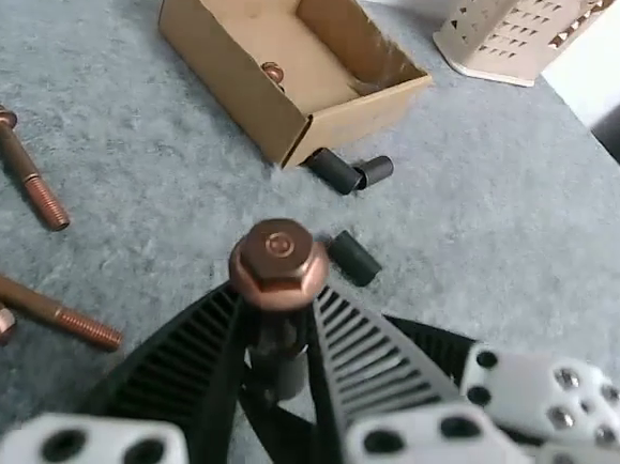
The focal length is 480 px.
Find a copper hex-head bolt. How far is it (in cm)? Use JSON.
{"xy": [277, 263], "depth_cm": 10.7}
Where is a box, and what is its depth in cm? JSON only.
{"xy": [232, 17], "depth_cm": 41.0}
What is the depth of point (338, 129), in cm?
33.7
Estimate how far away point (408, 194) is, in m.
0.374
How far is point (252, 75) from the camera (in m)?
0.313
